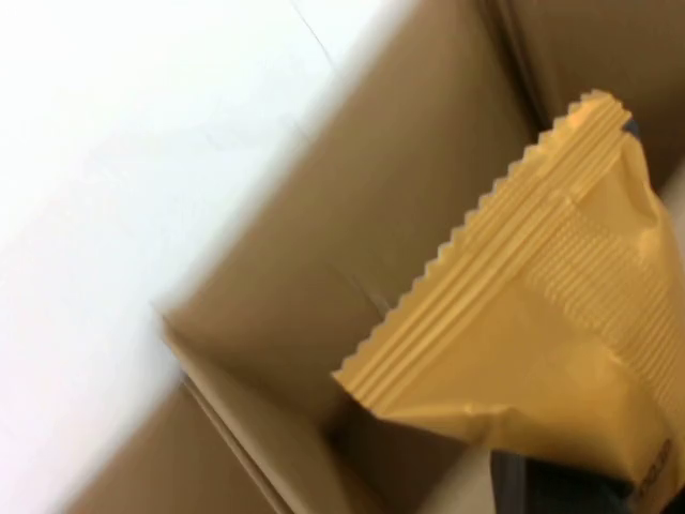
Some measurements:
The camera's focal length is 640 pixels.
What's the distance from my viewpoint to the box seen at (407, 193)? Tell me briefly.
It's 15.9 inches away.
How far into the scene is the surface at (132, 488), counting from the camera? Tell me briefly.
Maybe 14.9 inches.
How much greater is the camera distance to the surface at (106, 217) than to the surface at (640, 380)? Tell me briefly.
Close to 8.9 inches.
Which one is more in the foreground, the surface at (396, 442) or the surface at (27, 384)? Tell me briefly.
The surface at (27, 384) is closest.
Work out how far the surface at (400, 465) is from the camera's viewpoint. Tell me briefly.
I'd say 17.0 inches.
